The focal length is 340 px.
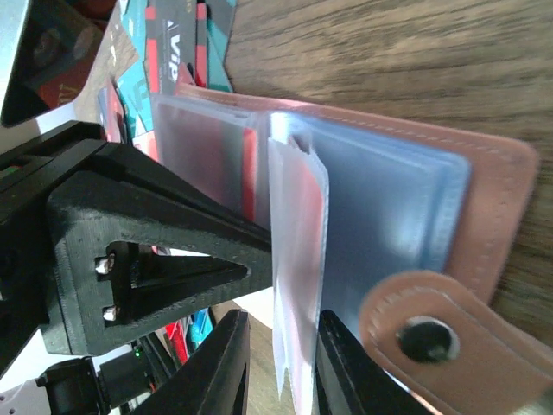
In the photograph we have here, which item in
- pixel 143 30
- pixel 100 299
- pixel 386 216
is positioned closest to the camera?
pixel 386 216

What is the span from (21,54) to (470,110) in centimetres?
10.3

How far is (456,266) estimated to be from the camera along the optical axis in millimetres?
78

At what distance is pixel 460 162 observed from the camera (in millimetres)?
69

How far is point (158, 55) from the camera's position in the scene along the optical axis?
202 millimetres

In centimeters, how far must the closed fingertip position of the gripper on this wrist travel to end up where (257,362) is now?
11.4

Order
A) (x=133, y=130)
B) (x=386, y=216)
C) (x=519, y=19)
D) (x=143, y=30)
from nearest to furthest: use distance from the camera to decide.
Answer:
(x=519, y=19), (x=386, y=216), (x=143, y=30), (x=133, y=130)

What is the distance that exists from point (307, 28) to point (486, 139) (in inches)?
2.53

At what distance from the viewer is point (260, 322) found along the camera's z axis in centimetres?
17.9

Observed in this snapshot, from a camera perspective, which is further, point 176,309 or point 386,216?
point 176,309

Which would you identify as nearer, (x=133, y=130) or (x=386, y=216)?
(x=386, y=216)

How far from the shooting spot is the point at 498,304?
0.08m

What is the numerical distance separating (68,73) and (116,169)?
0.108 ft

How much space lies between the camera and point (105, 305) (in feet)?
0.37

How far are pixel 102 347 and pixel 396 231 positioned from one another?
0.11m

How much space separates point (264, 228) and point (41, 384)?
43.3cm

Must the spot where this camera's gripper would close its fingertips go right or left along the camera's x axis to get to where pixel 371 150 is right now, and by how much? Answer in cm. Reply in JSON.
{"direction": "right", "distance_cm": 2.3}

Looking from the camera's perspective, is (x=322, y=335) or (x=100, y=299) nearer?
(x=322, y=335)

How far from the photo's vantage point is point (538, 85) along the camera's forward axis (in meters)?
0.06

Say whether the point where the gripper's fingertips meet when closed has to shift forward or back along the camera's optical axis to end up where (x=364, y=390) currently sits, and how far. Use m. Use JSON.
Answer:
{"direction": "back", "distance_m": 0.040}

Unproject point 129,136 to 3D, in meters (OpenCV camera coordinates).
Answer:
(-0.133, -0.065, 0.305)

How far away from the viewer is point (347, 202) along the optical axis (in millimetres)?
95

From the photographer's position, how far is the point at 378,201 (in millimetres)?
87

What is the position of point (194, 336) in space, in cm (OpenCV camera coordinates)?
(-6.5, 10.5, 27.1)

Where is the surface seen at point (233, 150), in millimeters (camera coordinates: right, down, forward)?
(-16, -21, 127)

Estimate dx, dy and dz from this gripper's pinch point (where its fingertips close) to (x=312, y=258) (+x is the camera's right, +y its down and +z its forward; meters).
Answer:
(0.009, -0.020, 0.000)

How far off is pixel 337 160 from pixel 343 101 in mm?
19
